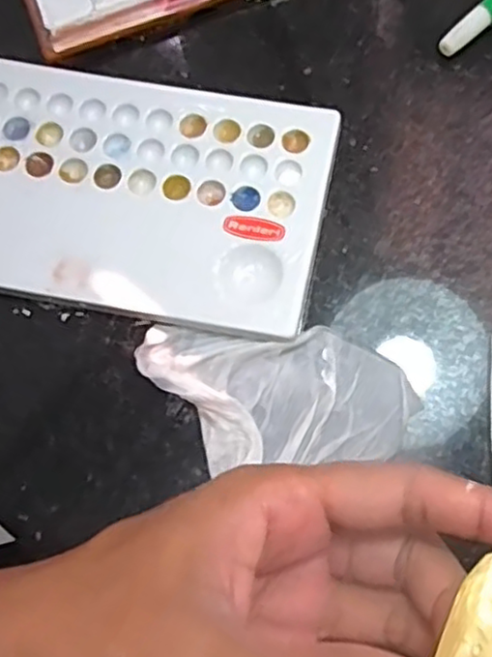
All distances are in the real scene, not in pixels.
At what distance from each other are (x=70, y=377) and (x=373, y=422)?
0.374 feet

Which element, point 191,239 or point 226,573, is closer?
point 226,573

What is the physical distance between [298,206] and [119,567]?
0.474 ft

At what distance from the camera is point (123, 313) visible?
0.855ft

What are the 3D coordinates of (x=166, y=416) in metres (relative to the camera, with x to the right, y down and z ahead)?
(-0.028, 0.032, 0.252)

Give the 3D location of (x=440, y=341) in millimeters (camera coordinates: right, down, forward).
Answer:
(73, 5, 245)

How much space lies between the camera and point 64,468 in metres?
0.25

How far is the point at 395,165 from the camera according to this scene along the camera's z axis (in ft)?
0.87

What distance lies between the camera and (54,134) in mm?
278

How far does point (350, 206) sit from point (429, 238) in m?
0.03

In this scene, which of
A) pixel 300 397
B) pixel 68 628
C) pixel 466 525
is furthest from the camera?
pixel 300 397

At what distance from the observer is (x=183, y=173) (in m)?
0.27

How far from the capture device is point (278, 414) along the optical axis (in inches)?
9.68

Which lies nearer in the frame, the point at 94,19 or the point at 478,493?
the point at 478,493

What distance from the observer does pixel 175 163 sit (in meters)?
0.27

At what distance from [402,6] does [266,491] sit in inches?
8.47

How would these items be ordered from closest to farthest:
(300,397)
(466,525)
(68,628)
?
(68,628)
(466,525)
(300,397)

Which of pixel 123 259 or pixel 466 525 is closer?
pixel 466 525

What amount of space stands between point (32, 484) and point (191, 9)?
20.2cm

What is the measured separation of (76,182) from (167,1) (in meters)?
0.09

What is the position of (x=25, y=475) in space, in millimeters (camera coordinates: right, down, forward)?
(-77, 53, 253)

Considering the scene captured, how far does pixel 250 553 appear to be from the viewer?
0.17 meters

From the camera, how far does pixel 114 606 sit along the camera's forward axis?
0.521 ft
